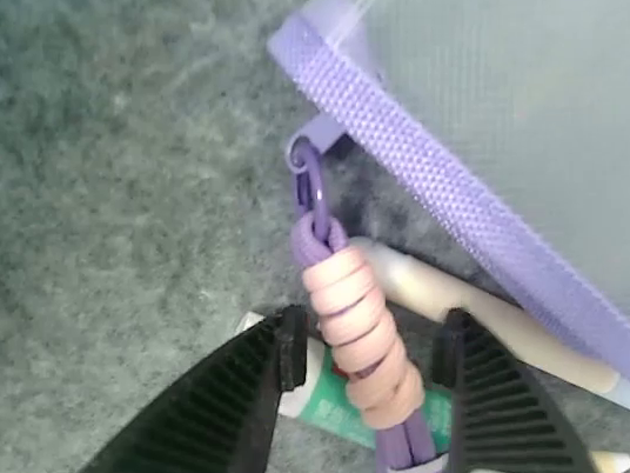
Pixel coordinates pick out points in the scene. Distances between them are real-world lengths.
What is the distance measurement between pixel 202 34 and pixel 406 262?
2.71 inches

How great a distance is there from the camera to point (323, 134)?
0.12 meters

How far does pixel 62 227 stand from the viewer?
0.13m

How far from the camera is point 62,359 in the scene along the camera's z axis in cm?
14.3

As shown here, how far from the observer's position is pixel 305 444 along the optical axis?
151 mm

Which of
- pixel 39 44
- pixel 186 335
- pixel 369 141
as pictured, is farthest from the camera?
pixel 186 335

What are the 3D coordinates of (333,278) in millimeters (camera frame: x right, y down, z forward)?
(4, 9, 115)

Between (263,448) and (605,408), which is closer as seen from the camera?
(263,448)

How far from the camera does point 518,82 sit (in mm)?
122

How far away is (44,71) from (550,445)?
0.13 m

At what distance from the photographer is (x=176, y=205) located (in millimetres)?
130

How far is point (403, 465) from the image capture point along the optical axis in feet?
0.40

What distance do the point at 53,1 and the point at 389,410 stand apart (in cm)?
11.5

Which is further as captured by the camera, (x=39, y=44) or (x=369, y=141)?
(x=39, y=44)

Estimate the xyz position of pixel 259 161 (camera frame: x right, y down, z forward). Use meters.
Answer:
(-0.013, -0.018, 0.127)

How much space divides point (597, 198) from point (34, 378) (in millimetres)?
153

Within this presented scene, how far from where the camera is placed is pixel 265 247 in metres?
0.13

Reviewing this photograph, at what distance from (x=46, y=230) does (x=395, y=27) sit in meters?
0.10

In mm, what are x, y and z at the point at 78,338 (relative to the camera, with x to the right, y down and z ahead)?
(-61, 26, 141)

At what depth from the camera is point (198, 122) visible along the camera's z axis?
12.4 centimetres

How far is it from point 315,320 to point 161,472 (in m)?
0.06

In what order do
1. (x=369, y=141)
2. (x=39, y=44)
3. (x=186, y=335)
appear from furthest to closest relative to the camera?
(x=186, y=335) > (x=39, y=44) > (x=369, y=141)
